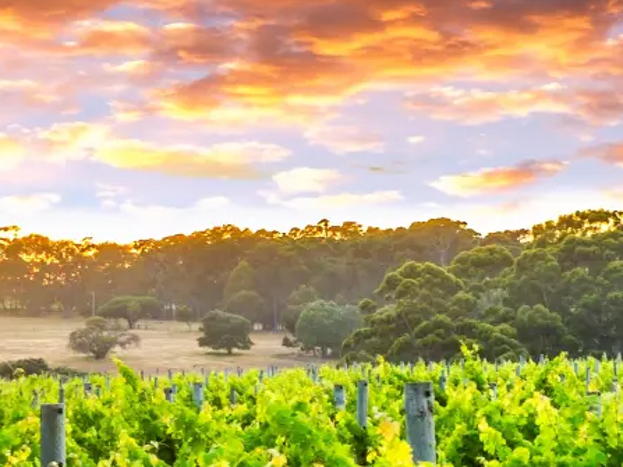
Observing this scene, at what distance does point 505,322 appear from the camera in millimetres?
58234

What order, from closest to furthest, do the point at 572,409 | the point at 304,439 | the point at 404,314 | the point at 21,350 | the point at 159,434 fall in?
the point at 304,439, the point at 572,409, the point at 159,434, the point at 404,314, the point at 21,350

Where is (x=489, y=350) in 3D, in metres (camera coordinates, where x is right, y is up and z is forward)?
(8.13, -5.42, 53.64)

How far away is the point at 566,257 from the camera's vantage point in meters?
68.3

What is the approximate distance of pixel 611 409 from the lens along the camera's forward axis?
906 centimetres

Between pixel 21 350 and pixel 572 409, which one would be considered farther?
pixel 21 350

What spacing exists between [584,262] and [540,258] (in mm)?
3515

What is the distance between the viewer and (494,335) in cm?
5342

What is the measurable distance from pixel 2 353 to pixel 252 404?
66.1 metres

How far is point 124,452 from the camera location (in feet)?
31.6

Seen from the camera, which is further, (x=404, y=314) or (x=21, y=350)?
(x=21, y=350)

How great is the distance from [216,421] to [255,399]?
1527 mm

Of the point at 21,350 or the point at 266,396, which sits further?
the point at 21,350

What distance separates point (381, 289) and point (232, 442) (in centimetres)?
6001

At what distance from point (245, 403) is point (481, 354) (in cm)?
4375

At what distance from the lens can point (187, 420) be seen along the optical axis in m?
11.1

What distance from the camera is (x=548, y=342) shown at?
190ft

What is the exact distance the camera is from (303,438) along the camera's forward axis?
26.5 feet

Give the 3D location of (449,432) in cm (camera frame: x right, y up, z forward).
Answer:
(135, -196, 1137)

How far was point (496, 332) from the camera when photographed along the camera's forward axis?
53.6 metres

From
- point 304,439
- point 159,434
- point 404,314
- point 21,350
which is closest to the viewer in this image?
point 304,439

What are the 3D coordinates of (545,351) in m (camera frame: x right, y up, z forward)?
(11.31, -5.82, 57.08)

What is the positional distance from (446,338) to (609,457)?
47052 millimetres
